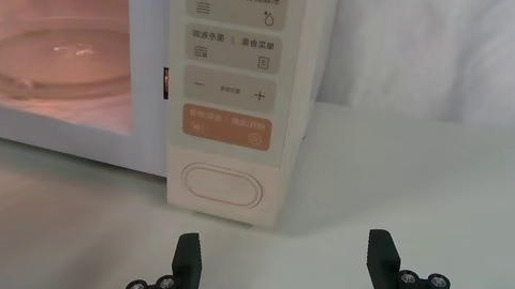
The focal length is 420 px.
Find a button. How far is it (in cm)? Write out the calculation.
Location: (211, 182)
Opposite edges: (183, 176), (261, 194)
Size in the image = √((261 − 183)² + (194 − 176)²) = 80 px
Real size ≈ 5.6 cm
Depth = focal length × real size / size in the image = 420 × 5.6 / 80 = 29.4 cm
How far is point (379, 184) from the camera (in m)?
0.392
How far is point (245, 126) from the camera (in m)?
0.269
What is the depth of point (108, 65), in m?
0.435
